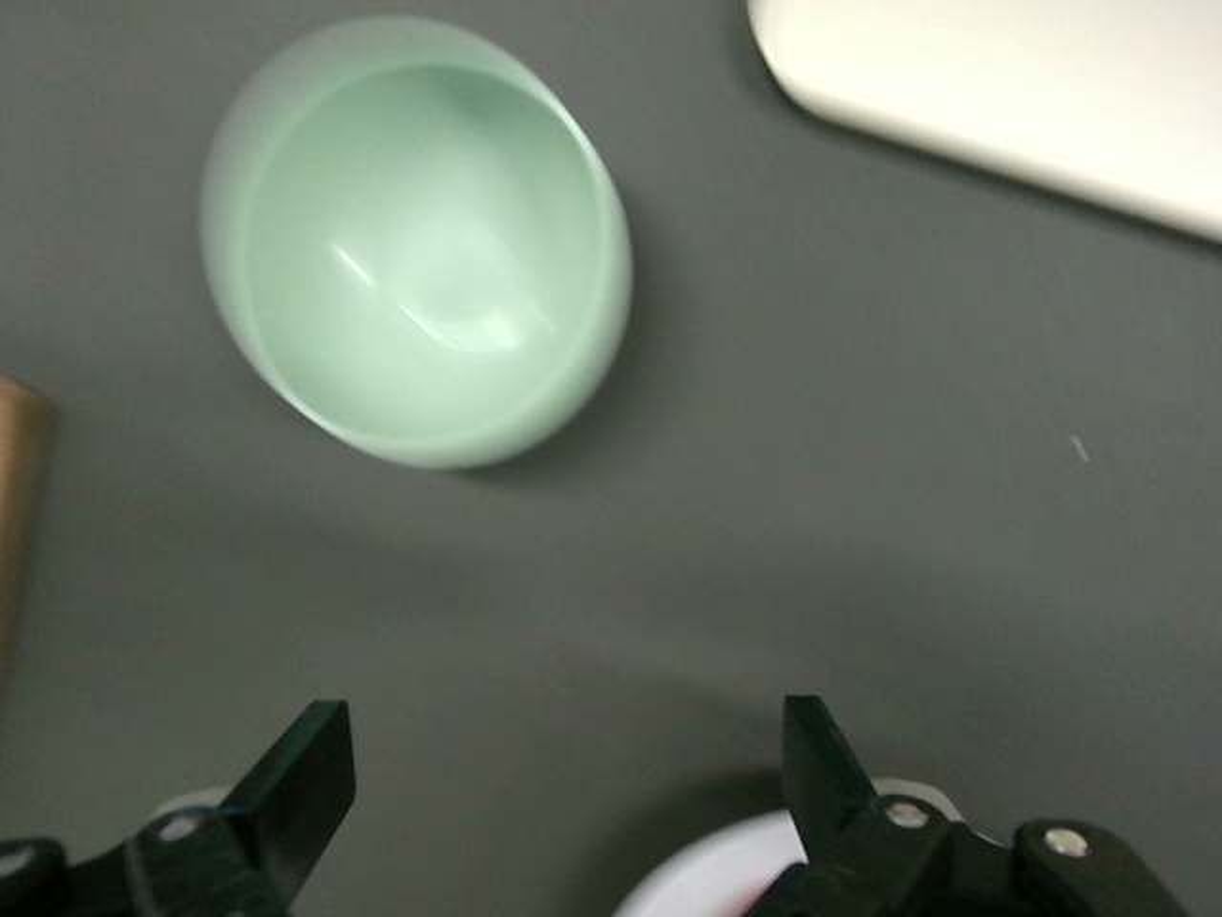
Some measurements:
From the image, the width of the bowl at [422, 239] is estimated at 5.3 in.
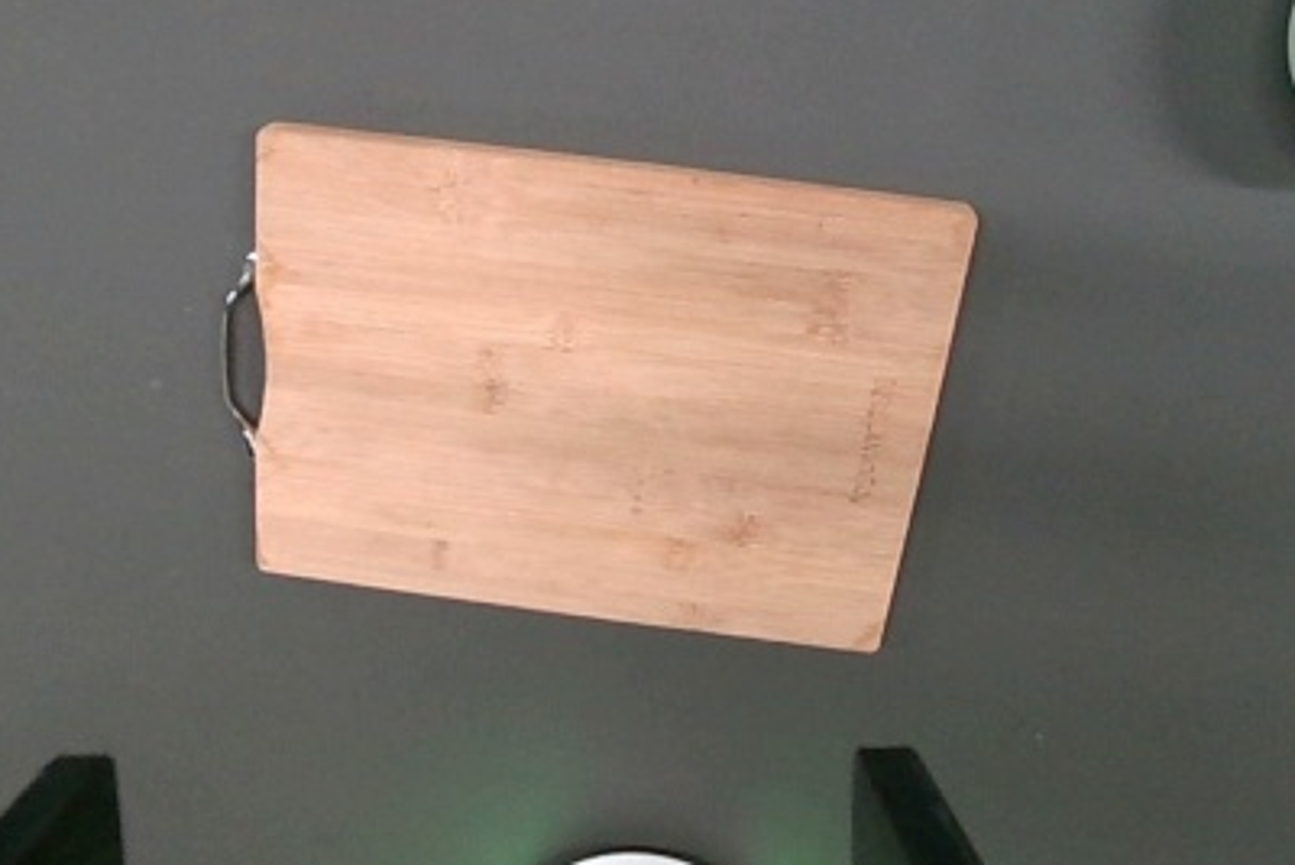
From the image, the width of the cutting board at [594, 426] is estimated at 12.8 in.
